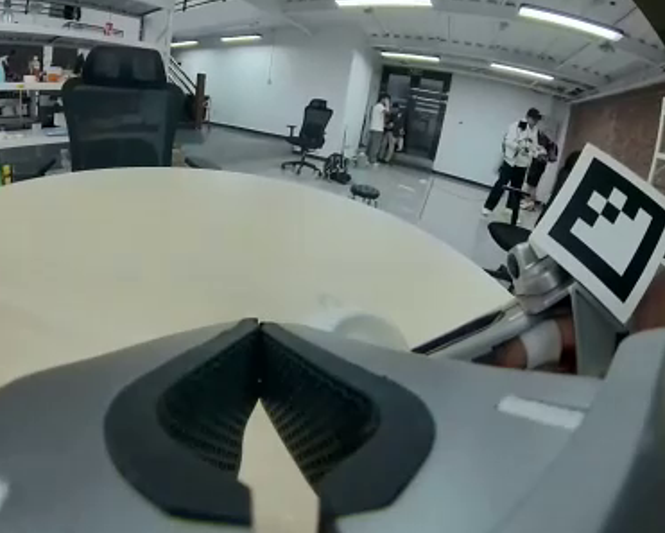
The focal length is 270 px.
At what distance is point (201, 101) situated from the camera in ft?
14.024

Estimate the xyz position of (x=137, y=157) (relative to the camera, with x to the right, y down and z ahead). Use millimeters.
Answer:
(-777, -419, 840)

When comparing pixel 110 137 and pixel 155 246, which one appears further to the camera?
pixel 110 137

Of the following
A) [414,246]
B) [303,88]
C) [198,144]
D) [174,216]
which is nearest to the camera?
[174,216]

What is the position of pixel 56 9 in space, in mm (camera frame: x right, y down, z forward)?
(-6146, -5783, 2265)

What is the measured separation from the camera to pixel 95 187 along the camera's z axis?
41.7 centimetres

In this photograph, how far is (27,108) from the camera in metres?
2.309

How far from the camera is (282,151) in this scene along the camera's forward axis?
15.712ft

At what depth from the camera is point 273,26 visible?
149.95 inches

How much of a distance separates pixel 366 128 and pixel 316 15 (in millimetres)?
2500

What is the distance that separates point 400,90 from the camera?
16.713 feet

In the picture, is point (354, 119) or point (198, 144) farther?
point (354, 119)

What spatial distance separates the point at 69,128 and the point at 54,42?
1707 millimetres

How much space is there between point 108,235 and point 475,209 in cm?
475.8

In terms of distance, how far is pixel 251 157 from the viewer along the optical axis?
4.079m

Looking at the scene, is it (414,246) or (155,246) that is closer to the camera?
(155,246)

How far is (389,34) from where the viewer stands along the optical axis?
426.2 centimetres

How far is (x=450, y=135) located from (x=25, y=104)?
8.781 meters

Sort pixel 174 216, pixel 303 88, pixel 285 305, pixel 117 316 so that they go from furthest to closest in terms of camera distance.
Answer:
pixel 303 88
pixel 174 216
pixel 285 305
pixel 117 316

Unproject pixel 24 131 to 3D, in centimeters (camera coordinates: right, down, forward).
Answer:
(-234.9, -92.0, 104.8)

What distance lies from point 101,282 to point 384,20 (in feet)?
18.139

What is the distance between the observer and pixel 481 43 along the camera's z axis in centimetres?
394.1

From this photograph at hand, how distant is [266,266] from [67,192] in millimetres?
443
